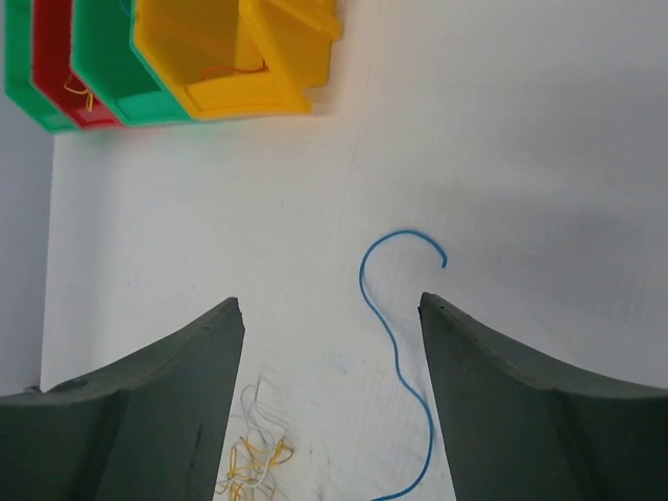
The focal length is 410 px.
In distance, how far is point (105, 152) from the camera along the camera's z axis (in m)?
0.51

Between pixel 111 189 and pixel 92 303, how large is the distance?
159 millimetres

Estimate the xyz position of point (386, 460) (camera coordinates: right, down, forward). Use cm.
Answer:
(3.2, 12.5, 24.8)

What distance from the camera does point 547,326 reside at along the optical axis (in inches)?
7.53

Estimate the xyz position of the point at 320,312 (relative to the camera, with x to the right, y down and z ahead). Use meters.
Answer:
(-0.010, 0.039, 0.280)

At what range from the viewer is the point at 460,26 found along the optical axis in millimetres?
216

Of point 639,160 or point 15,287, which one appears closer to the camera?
point 639,160

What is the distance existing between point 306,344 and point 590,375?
22.8cm

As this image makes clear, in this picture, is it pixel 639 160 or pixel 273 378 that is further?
pixel 273 378

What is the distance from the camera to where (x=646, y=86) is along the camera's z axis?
0.17 m

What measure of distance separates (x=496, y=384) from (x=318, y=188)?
8.50 inches

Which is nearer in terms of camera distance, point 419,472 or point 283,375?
point 419,472

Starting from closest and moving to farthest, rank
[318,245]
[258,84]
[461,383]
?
[461,383], [258,84], [318,245]

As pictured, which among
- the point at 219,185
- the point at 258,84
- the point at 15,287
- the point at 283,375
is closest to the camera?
the point at 258,84

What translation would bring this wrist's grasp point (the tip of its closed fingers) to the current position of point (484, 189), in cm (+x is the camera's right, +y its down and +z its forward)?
(7.8, -5.2, 5.9)

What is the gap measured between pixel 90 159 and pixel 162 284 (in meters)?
0.25

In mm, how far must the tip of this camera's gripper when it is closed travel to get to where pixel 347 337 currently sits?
123

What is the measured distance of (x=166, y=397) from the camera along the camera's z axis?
82 mm

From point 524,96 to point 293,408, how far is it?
24.8 centimetres

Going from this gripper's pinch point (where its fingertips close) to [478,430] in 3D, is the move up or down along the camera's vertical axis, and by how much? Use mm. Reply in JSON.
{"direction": "down", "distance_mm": 22}

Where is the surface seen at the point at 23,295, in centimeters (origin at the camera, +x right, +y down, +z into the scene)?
(-54.7, 7.0, 70.7)

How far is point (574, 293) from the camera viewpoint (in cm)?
18.4

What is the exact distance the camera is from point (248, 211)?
1.077ft

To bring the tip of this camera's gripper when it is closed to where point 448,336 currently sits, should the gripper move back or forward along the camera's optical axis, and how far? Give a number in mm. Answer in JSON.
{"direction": "back", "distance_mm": 34}

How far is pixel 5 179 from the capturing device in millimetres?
652

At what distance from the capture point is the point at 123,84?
373mm

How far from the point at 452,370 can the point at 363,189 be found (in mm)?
163
